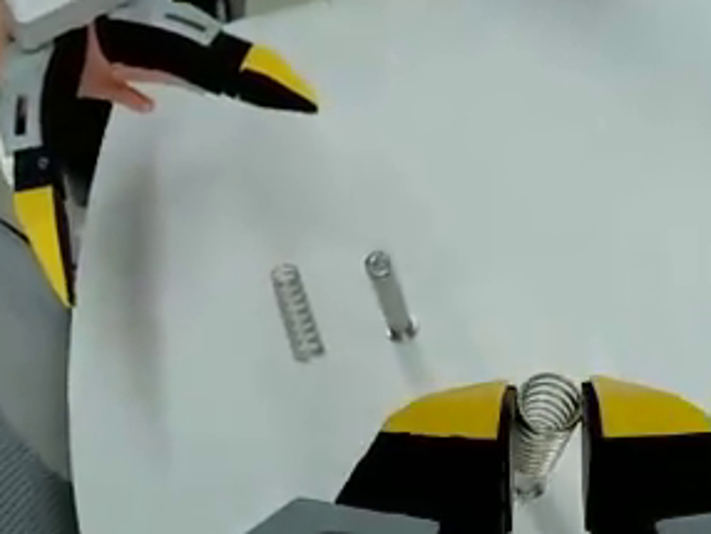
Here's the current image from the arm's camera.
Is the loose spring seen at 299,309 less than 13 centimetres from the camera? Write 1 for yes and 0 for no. 0
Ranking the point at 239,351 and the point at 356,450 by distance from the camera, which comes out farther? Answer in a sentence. Of the point at 239,351 and the point at 356,450, the camera is farther from the point at 239,351.
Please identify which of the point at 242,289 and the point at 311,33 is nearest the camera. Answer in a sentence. Of the point at 242,289 and the point at 311,33, nearest the camera position is the point at 242,289.
